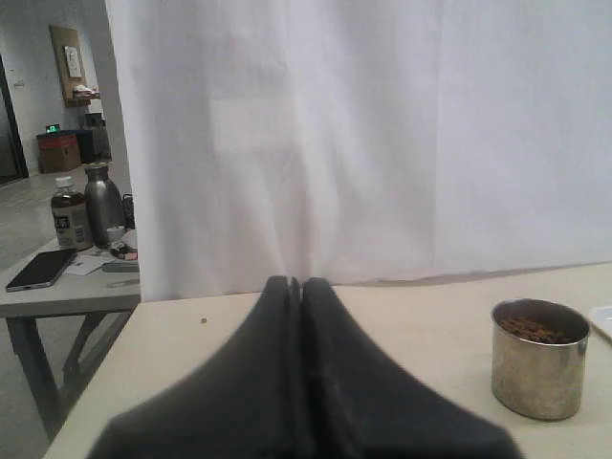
Q1. Please determine how far apart the mug @ (537, 374) and the side table @ (57, 288) are. No need to be exact. Spell it out.
A1. seventy-five centimetres

Q2. real length of the mug @ (537, 374)? No need to be exact. Spell it out.
A2. eleven centimetres

Q3. What's nearer the camera in this picture, the mug @ (537, 374) or the side table @ (57, 288)?
A3. the mug

